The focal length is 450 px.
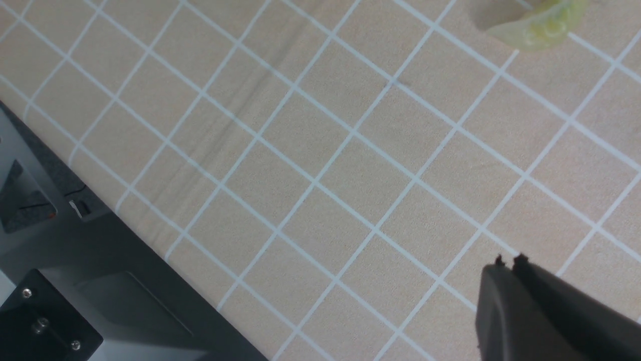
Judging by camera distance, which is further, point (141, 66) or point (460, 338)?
point (141, 66)

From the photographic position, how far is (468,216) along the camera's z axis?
10.72 inches

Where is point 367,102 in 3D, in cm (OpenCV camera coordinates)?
(2.4, -5.5, 28.5)

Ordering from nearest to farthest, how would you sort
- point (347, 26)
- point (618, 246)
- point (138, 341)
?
point (618, 246), point (347, 26), point (138, 341)

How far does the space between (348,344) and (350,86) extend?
161mm

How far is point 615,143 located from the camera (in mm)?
259

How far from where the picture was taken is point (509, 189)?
0.269m

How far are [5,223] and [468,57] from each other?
1.596ft

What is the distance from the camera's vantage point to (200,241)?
30.2cm

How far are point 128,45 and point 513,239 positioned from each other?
0.282 meters

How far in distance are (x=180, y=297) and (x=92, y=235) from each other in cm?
13.8

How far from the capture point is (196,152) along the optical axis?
0.998 feet

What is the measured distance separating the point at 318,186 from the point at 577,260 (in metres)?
0.157

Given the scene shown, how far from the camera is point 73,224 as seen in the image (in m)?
0.548

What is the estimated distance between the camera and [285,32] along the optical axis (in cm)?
29.6

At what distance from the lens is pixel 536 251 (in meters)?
0.265

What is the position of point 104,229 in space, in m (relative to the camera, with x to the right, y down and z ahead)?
(-0.274, 0.049, 0.554)

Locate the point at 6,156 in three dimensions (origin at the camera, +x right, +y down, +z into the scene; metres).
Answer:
(-0.325, -0.033, 0.457)

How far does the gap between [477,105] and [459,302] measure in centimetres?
11.8

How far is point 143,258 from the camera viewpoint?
0.536 meters

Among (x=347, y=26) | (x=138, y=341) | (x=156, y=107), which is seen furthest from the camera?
(x=138, y=341)

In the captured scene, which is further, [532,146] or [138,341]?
[138,341]

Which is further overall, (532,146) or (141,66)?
(141,66)
